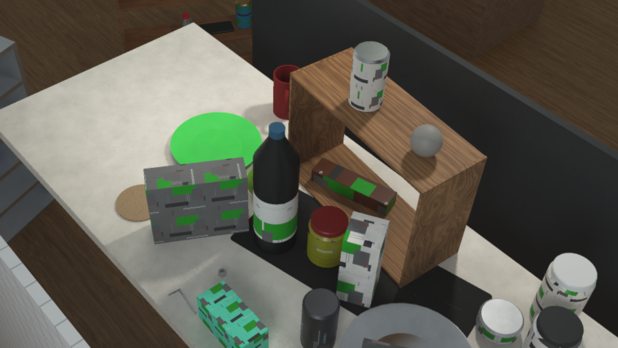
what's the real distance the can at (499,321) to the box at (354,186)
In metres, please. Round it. Approx. 0.4 meters
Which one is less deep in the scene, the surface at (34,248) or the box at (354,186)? The box at (354,186)
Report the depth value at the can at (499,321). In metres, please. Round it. Approx. 1.4 meters
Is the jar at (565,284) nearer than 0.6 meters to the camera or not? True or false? False
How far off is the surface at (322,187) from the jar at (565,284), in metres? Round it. Approx. 0.6 meters
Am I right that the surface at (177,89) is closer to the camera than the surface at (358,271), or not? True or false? False
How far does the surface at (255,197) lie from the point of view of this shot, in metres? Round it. Approx. 1.4 meters
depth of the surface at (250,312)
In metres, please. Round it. Approx. 1.3 meters
